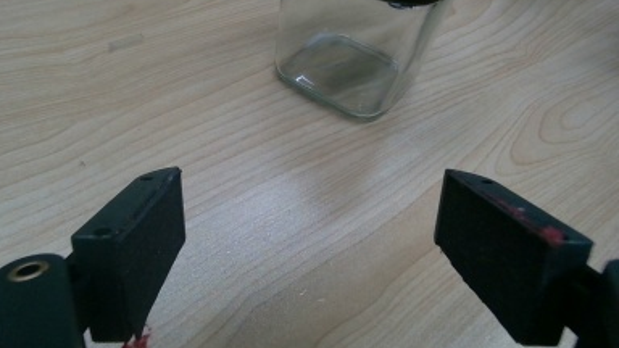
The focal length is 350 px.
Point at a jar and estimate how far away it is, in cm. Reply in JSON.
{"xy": [358, 20], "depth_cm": 15.2}
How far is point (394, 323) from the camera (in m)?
0.128
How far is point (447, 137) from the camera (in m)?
0.188
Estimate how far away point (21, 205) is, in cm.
14.1
